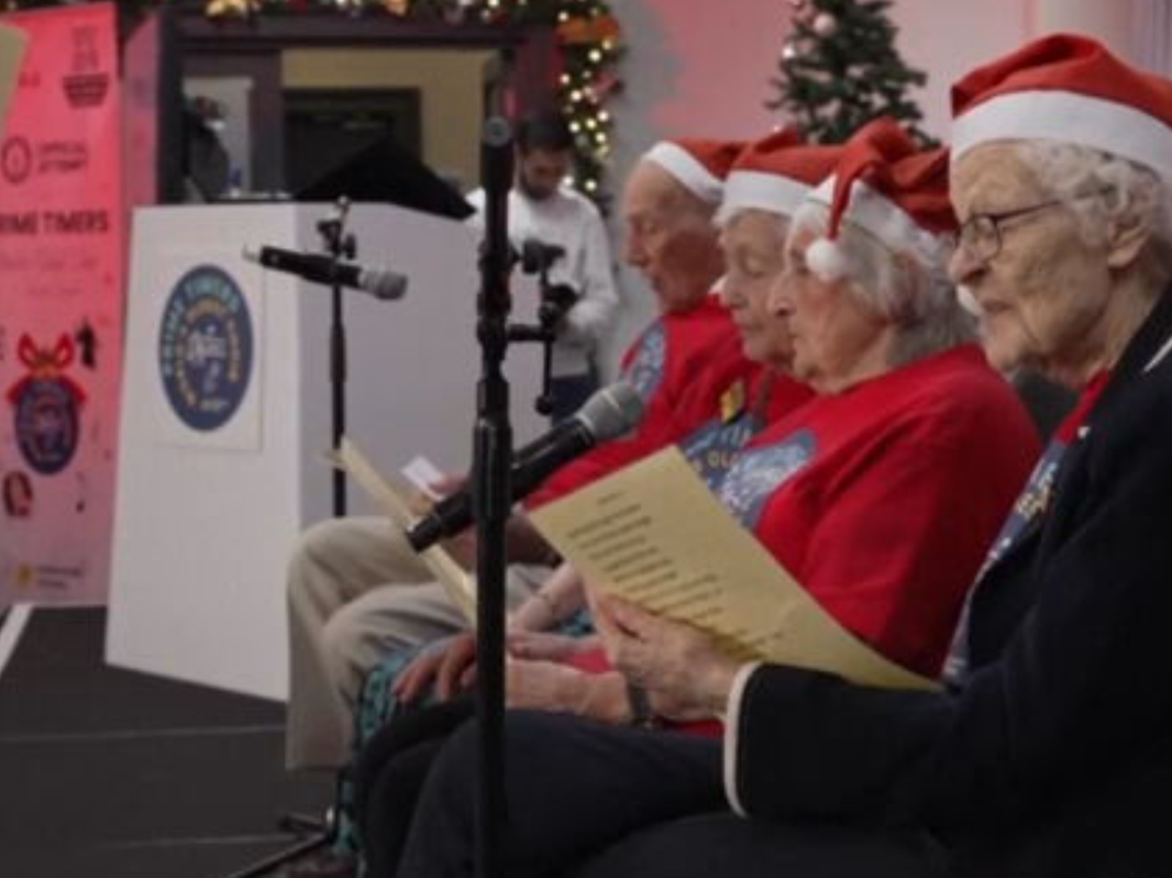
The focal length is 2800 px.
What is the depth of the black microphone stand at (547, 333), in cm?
450.8
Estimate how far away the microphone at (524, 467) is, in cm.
225.4
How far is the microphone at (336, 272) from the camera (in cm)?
502.7
